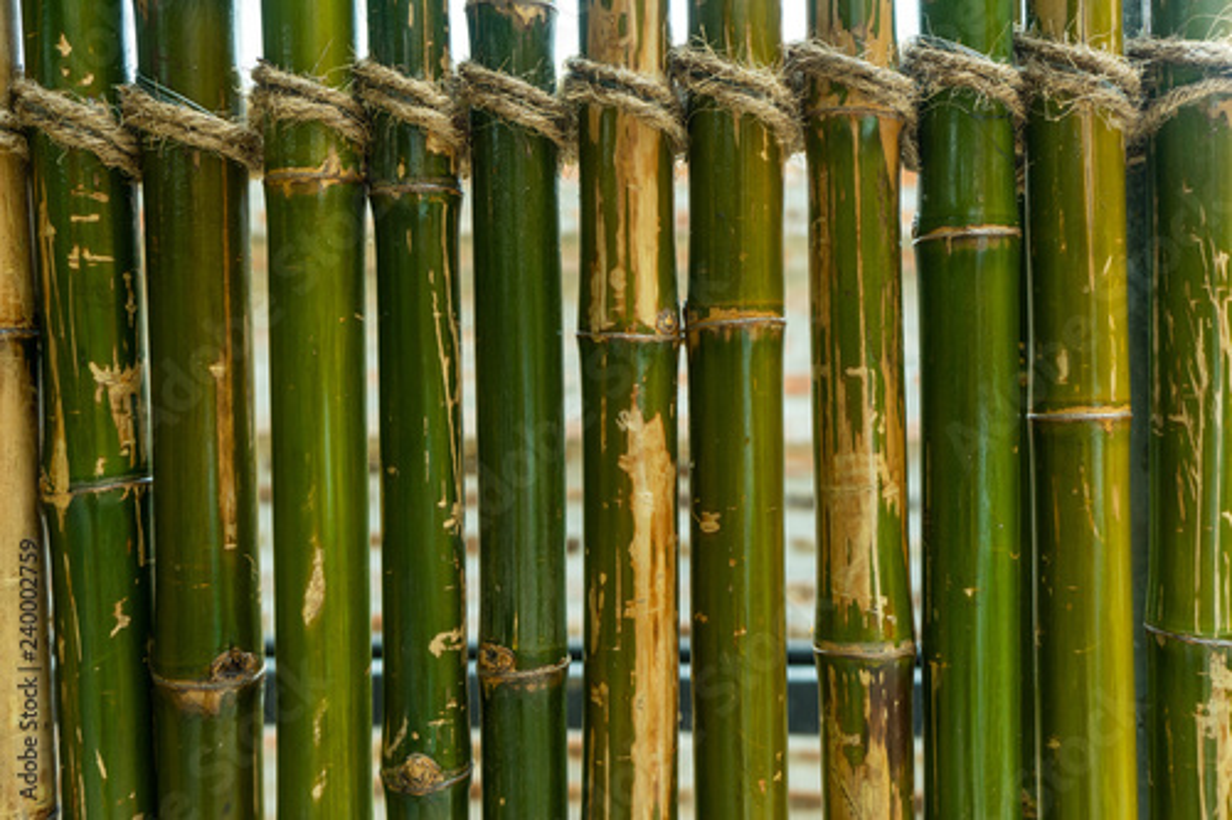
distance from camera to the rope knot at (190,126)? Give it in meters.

Approximately 0.587 meters.

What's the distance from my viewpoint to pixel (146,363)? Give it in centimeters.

The depth is 61.5 centimeters.

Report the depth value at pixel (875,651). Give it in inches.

23.1 inches, roughly.

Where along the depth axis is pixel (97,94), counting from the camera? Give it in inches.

Its depth is about 23.6 inches.

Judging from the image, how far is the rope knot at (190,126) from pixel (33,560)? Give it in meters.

I'd say 0.202 meters.

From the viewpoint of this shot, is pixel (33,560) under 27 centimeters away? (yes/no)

no

